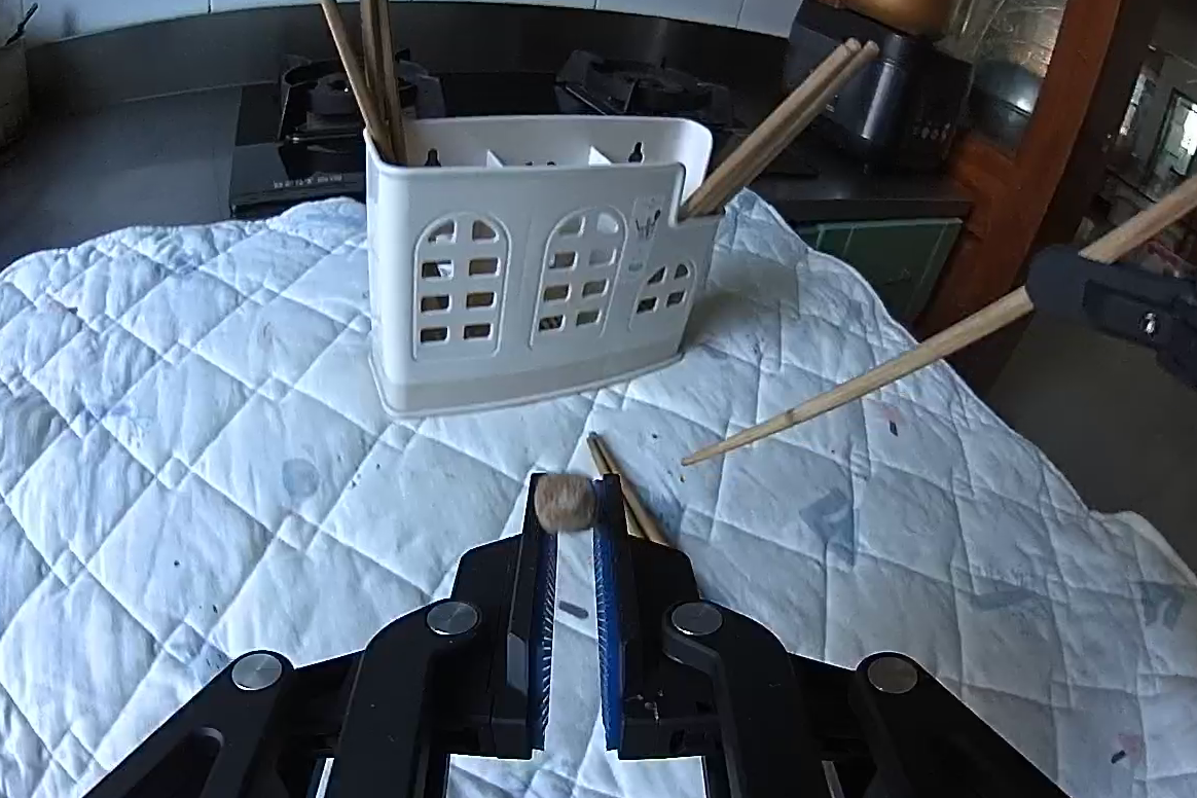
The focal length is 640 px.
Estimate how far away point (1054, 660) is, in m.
0.25
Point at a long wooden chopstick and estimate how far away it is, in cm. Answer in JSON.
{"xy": [327, 4], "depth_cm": 24.2}
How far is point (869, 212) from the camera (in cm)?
84.3
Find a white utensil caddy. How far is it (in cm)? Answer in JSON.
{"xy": [533, 264], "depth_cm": 30.6}
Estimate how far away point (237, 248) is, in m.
0.44
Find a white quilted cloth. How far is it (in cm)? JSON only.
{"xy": [168, 473], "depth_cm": 27.1}
